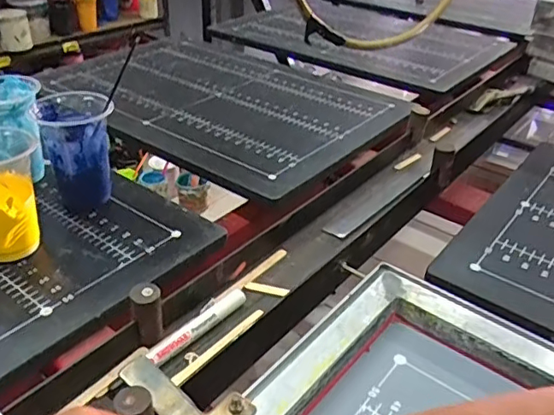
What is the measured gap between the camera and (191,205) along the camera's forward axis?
229.7 centimetres

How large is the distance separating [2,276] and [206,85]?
57.5cm

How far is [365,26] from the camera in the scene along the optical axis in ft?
4.81

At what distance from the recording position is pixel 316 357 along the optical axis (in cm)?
43.8

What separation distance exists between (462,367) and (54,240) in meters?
0.43

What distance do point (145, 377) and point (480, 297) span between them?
0.32 m

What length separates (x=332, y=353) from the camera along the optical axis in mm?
441

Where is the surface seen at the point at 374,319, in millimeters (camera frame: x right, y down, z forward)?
(84, 98, 480)

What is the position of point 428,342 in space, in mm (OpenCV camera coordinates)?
(135, 120, 492)

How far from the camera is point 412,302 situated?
498 millimetres

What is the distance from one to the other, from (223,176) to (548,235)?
39.9 cm

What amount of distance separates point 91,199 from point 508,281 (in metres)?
0.48

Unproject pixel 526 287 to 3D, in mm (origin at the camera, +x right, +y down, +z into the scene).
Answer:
(253, 81, 561)

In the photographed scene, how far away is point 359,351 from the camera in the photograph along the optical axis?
1.540 feet

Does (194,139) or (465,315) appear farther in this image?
(194,139)

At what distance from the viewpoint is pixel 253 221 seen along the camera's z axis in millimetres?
726

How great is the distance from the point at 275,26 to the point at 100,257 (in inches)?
38.59

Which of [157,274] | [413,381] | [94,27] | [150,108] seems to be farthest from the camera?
[94,27]

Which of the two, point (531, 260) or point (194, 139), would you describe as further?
point (194, 139)

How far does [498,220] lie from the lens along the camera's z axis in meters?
0.66

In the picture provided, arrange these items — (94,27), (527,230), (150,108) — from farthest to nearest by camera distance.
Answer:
(94,27) > (150,108) > (527,230)

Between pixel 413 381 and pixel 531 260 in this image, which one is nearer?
pixel 413 381

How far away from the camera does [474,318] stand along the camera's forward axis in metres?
0.48
